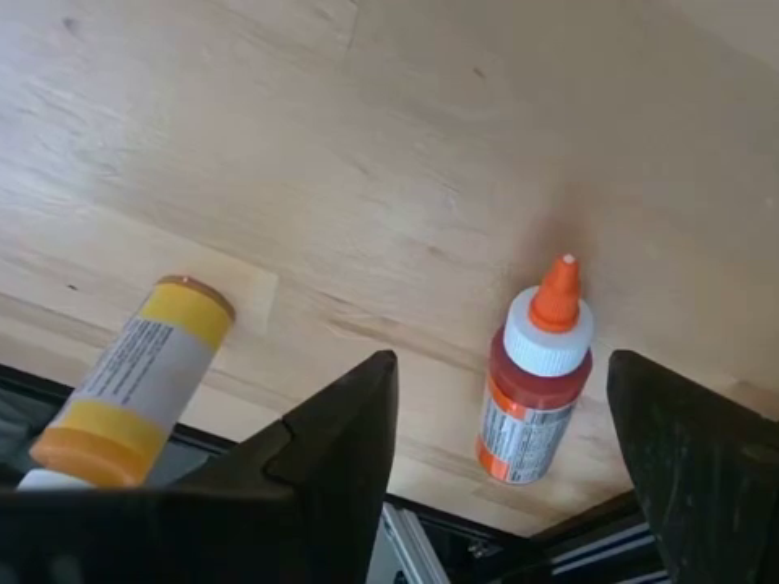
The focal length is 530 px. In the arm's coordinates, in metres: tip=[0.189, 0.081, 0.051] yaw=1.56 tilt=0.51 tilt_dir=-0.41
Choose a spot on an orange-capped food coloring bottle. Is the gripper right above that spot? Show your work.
Orange-capped food coloring bottle: at (542, 339)
Spot straight below the gripper: (544, 202)
Gap right in the image ≈ 0.006 m
Gap up in the image ≈ -0.031 m
Image right, in the arm's axes = (cos(yaw), sin(yaw)) = (cos(1.56), sin(1.56)) = (0.011, 1.000)
Image up, in the arm's axes = (-sin(yaw), cos(yaw)) = (-1.000, 0.011)
Move = gap right * image right + gap up * image up = 0.006 * (0.011, 1.000) + (-0.031) * (-1.000, 0.011) = (0.031, 0.006) m
New position = tip + move = (0.189, 0.081) + (0.031, 0.006) = (0.220, 0.087) m
Distance to move = sqrt(0.031^2 + 0.006^2) = 0.032 m
Lined up (within 0.02 m)? 0.032 >= 0.02, so no
